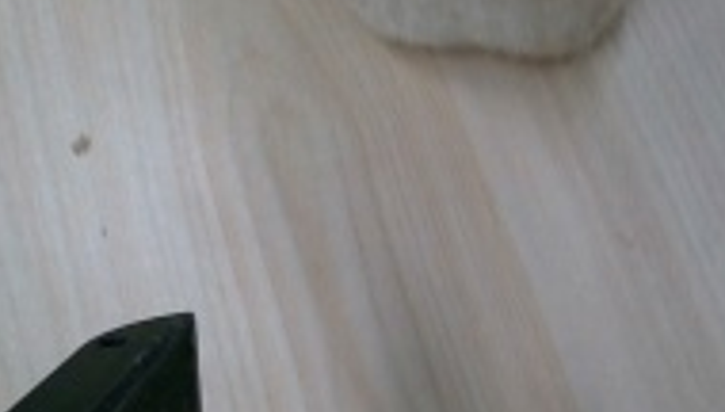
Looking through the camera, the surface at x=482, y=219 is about 16.4 centimeters away.
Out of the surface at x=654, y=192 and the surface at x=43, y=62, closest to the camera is the surface at x=654, y=192.
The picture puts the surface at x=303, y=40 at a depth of 18.2 centimeters.
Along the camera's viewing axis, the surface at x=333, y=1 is 18.4 centimeters out.
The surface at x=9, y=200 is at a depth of 18.1 centimeters.
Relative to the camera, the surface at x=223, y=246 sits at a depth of 17.1 centimeters.
